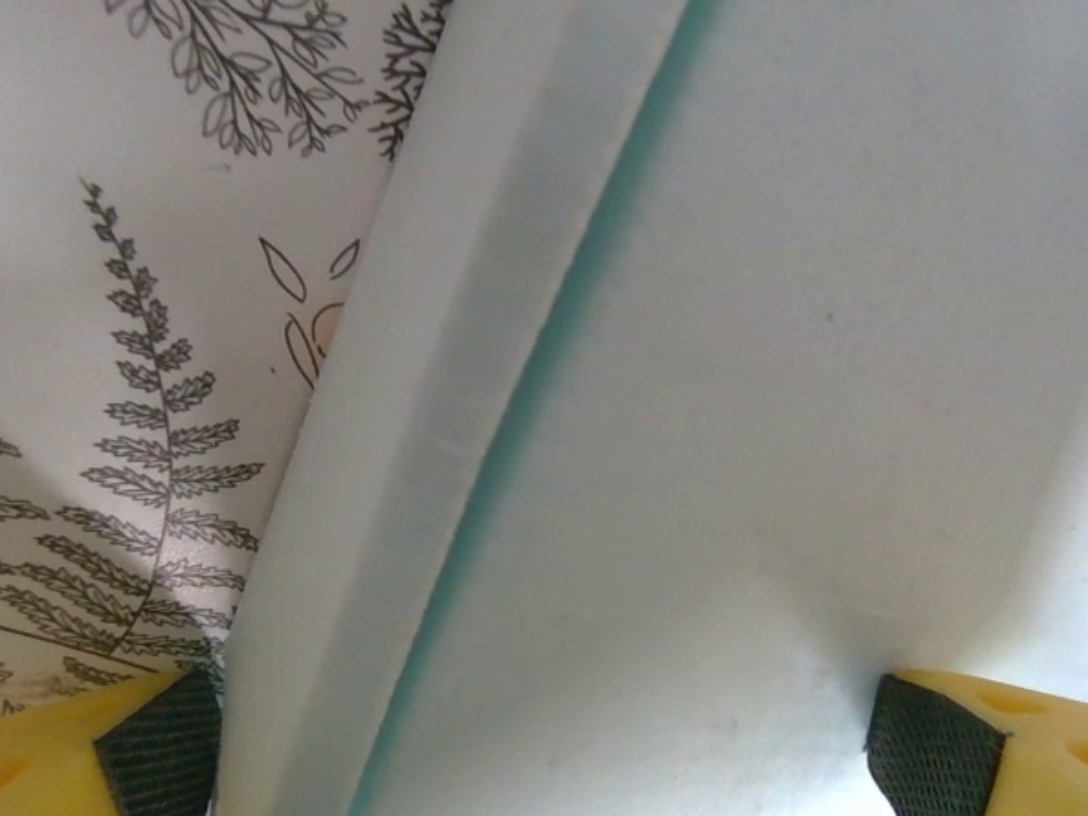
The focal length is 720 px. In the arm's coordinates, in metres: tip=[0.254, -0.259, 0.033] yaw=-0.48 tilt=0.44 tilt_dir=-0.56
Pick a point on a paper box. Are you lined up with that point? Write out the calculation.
Paper box: at (764, 422)
Going straight down, the gripper lands at: (538, 692)
Offset right in the image ≈ 0.033 m
Offset up in the image ≈ 0.032 m
Image right, in the arm's axes = (cos(yaw), sin(yaw)) = (cos(-0.48), sin(-0.48)) = (0.887, -0.462)
Image up, in the arm's axes = (-sin(yaw), cos(yaw)) = (0.462, 0.887)
Move = offset right * image right + offset up * image up = 0.033 * (0.887, -0.462) + 0.032 * (0.462, 0.887) = (0.044, 0.013) m
New position = tip + move = (0.254, -0.259) + (0.044, 0.013) = (0.298, -0.246) m
Distance to move = sqrt(0.044^2 + 0.013^2) = 0.046 m
Lined up (within 0.02 m)? 0.046 >= 0.02, so no
